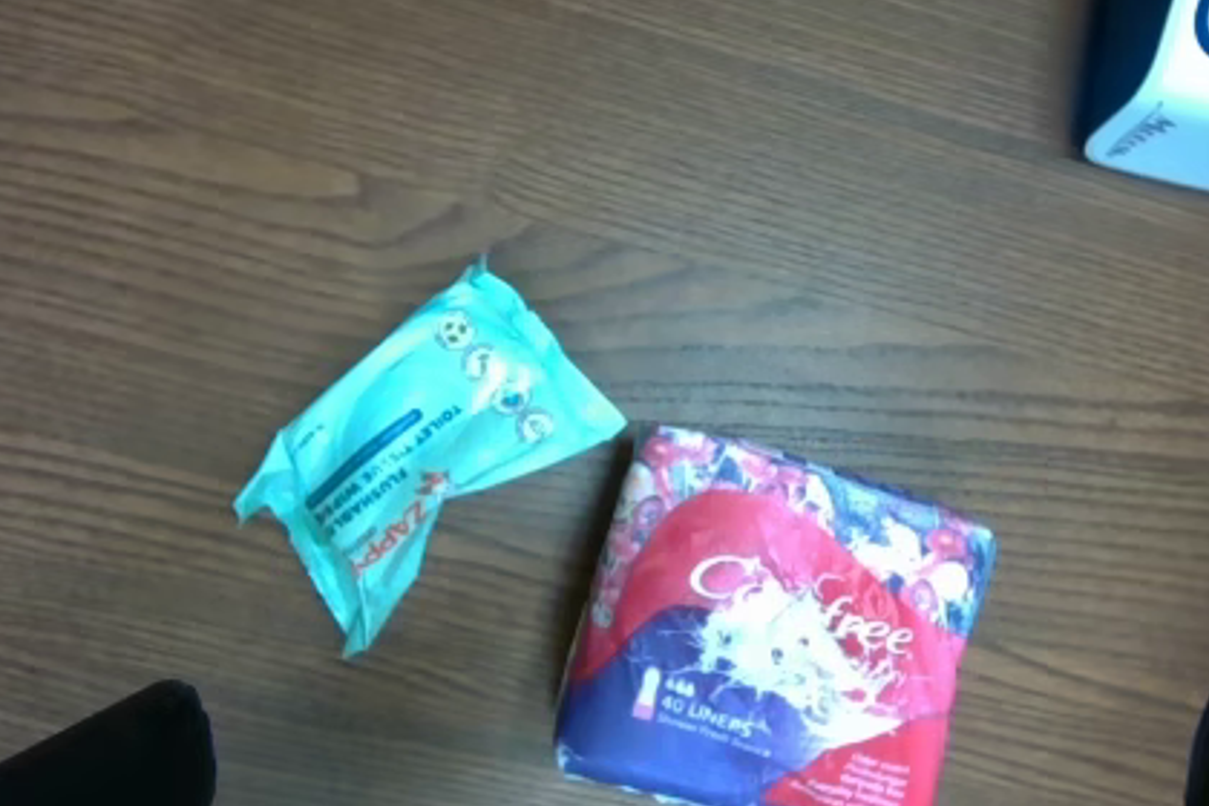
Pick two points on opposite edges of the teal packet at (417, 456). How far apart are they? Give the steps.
True size ≈ 11.8 cm
Edges: (301, 556), (555, 340)
Size in the image = √((555 − 301)² + (556 − 340)²) = 333 px
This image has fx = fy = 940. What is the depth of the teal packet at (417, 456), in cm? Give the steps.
Depth = focal length × true size / size in the image = 940 × 11.8 / 333 = 33.3 cm
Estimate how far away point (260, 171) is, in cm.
35.0
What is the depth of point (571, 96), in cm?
37.2
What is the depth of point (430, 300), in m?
0.356
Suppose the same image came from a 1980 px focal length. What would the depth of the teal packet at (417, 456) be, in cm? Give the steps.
Depth = focal length × true size / size in the image = 1980 × 11.8 / 333 = 70.2 cm
